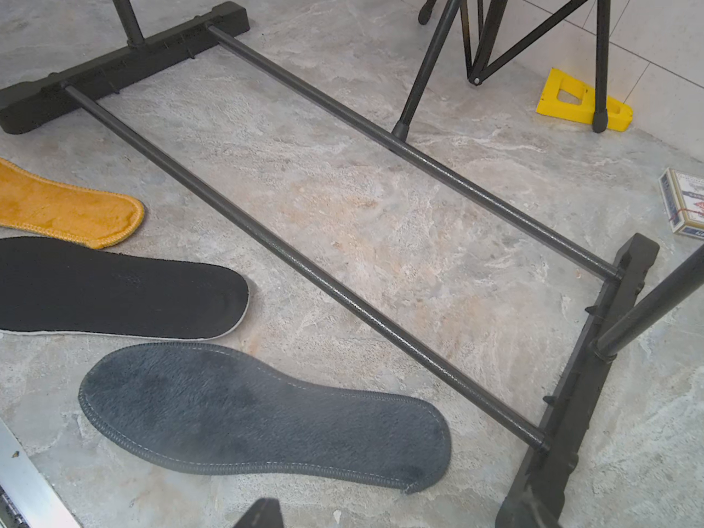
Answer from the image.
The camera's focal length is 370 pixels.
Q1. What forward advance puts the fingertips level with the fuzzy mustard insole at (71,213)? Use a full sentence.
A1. Depth-wise, along the approach, the fuzzy mustard insole at (71,213) lies in front of the fingers by 0.261 m.

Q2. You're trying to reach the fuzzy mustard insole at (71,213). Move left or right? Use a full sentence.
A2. To bring the tool in line with the fuzzy mustard insole at (71,213), nudge it left.

